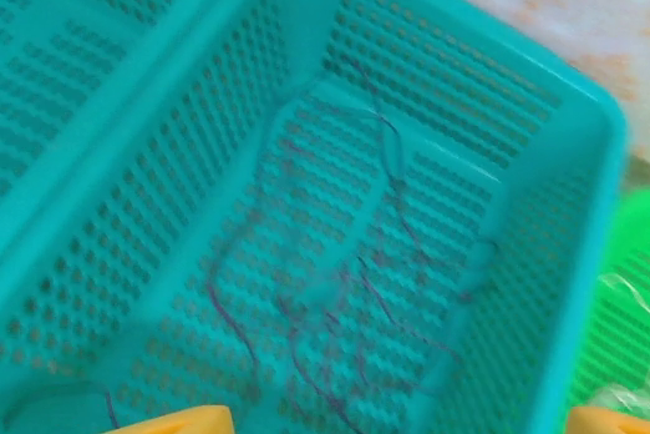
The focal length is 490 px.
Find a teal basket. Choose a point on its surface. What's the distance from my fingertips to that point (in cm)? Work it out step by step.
Where the fingertips would meet: pixel (398, 429), depth ≈ 9.4 cm
Teal basket: pixel (513, 140), depth ≈ 37.1 cm
Ahead = object depth − fingertip depth = 37.1 − 9.4 = 27.7 cm
Right of the fingertips ≈ 9.1 cm
Down from the fingertips ≈ -11.6 cm
Distance = √(ahead² + right² + down²) = √(27.7² + 9.1² + (-11.6)²) = 31.4 cm
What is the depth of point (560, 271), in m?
0.29
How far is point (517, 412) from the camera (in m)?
0.26
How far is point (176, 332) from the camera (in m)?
0.30
